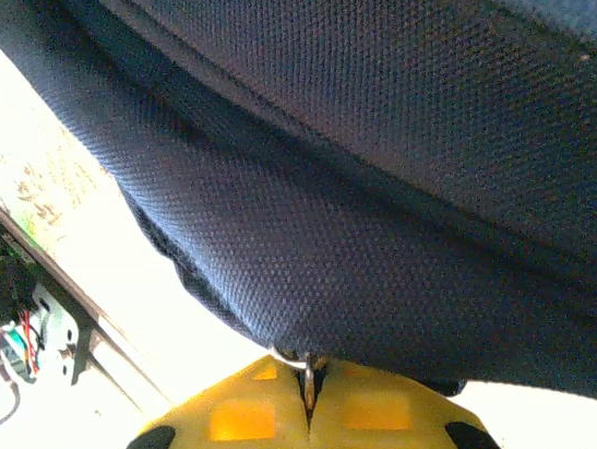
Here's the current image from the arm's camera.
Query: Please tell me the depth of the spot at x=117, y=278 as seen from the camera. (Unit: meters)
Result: Roughly 0.276m.
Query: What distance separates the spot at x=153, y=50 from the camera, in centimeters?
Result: About 9.6cm from the camera.
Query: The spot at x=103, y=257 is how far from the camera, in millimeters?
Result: Roughly 281mm from the viewpoint.
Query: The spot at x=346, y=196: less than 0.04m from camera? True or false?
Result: false
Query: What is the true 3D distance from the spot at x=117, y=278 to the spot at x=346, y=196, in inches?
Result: The distance is about 9.3in.
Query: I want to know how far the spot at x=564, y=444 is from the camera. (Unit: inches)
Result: Close to 5.7in.
